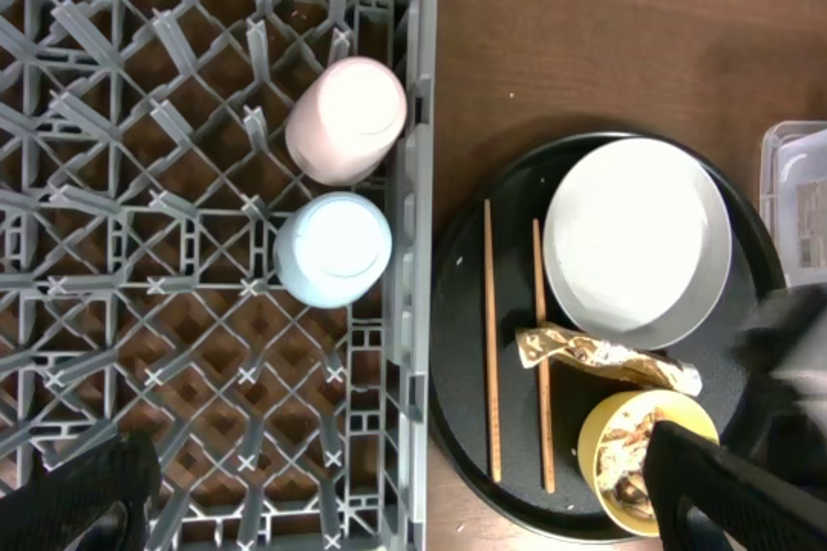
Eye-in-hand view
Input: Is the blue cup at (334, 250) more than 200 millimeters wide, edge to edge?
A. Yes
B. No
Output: B
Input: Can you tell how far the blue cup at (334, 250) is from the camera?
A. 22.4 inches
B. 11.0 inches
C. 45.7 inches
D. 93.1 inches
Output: B
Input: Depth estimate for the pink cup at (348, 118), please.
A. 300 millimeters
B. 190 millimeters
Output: A
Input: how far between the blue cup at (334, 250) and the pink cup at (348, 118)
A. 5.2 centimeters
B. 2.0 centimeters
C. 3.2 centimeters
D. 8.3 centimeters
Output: D
